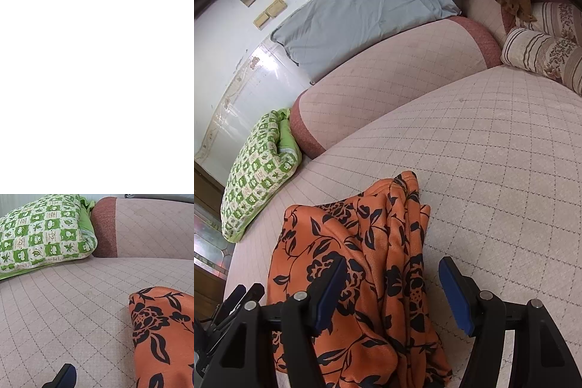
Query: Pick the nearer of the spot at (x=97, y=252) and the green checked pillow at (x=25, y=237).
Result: Pretty sure it's the green checked pillow at (x=25, y=237).
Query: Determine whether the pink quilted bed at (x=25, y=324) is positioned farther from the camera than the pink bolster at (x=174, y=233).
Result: no
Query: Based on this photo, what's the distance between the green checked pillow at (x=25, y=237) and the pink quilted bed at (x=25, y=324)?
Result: I get 26.9 centimeters.
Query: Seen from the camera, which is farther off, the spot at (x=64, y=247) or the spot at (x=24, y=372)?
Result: That would be the spot at (x=64, y=247).
